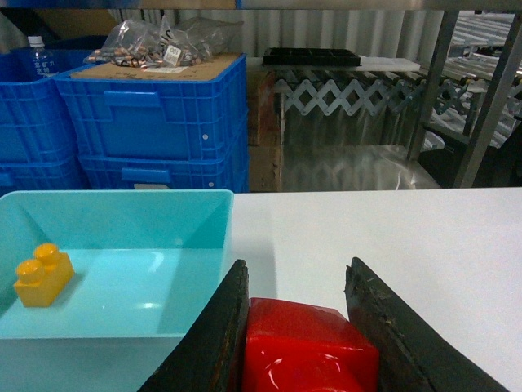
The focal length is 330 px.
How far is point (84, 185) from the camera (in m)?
0.73
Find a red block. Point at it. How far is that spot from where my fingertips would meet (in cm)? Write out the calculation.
Where the fingertips would meet: at (294, 278), depth: about 10.1 cm
Red block: at (306, 347), depth: about 7.6 cm
Ahead = object depth - fingertip depth = 7.6 - 10.1 = -2.5 cm
Right of the fingertips: about 0.1 cm
Down from the fingertips: about 1.0 cm
Total distance = sqrt(ahead^2 + right^2 + down^2) = sqrt((-2.5)^2 + 0.1^2 + 1.0^2) = 2.7 cm
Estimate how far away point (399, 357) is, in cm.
6.6
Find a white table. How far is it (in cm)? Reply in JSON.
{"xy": [391, 237], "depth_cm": 54.8}
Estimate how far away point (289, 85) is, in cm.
148.0
